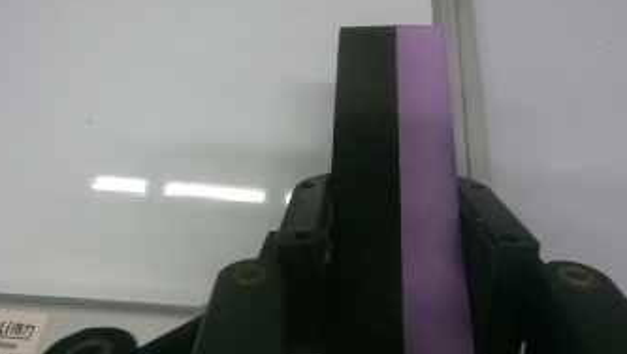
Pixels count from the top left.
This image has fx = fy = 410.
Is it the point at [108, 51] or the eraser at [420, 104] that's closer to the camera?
the eraser at [420, 104]
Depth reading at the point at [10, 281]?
approx. 143 millimeters
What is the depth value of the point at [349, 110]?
approx. 101 millimeters
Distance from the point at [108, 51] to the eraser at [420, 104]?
approx. 148 millimeters
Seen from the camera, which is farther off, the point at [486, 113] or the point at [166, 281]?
the point at [486, 113]
